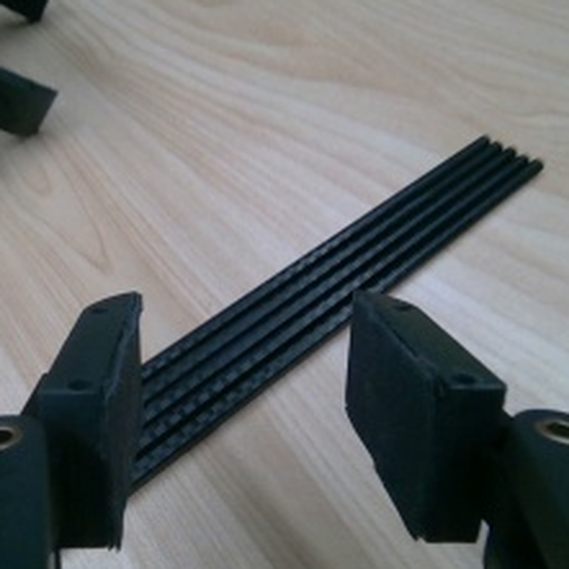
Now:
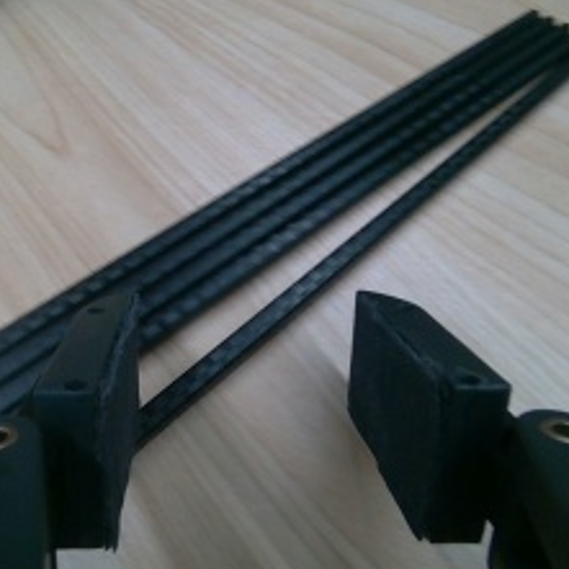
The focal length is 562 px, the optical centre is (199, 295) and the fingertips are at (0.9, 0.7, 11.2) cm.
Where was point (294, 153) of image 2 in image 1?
[290, 265]
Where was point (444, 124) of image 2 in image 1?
[408, 238]
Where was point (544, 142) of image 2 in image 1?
[487, 251]
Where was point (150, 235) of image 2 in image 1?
[176, 339]
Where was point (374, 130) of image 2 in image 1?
[353, 245]
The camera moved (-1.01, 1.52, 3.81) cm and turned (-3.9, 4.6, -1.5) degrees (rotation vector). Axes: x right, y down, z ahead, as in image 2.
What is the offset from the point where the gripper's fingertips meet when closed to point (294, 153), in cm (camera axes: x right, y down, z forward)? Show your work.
Same point in image 1: (290, 265)
Lens distortion: small
Corrected for the turn = (290, 265) rotated by (3.9, -4.6, 1.5) degrees = (246, 229)
Parallax in y = 229 - 153 = 76 px
Pixels from centre = 229 - 295 = -66 px
Depth = (focal length * move down - pixels from centre * move ahead) / parallax = (562 * 1.52 - (-66) * 3.81) / 76 = (854.24 - (-251.46)) / 76 = 1105.7 / 76 = 14.5 cm
Right of the camera = (x - centre x) * depth / focal length = (294 - 199) * 14.5 / 562 = 2.5 cm
Down from the camera = (y - centre y) * depth / focal length = (153 - 295) * 14.5 / 562 = -3.7 cm
From the fingertips = (right, down, depth) - fingertips = (2.5, -3.7, 14.5) - (0.9, 0.7, 11.2) = (1.6, -4.4, 3.3) cm
Would the fingertips close on that exact spot? no
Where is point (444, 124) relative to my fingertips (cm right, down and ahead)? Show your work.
Same point in image 1: (408, 238)
Lens distortion: small
Corrected for the turn = (408, 238) rotated by (3.9, -4.6, 1.5) degrees = (361, 206)
Parallax in x = 361 - 444 = -83 px
Pixels from centre = 361 - 199 = 162 px
Depth = (focal length * move right - pixels from centre * move ahead) / parallax = (562 * (-1.01) - 162 * 3.81) / (-83) = (-567.62 - 617.22) / (-83) = -1184.84 / (-83) = 14.3 cm
Right of the camera = (x - centre x) * depth / focal length = (444 - 199) * 14.3 / 562 = 6.2 cm
Down from the camera = (y - centre y) * depth / focal length = (124 - 295) * 14.3 / 562 = -4.4 cm
From the fingertips = (right, down, depth) - fingertips = (6.2, -4.4, 14.3) - (0.9, 0.7, 11.2) = (5.3, -5.1, 3.1) cm
Would the fingertips close on that exact spot? no
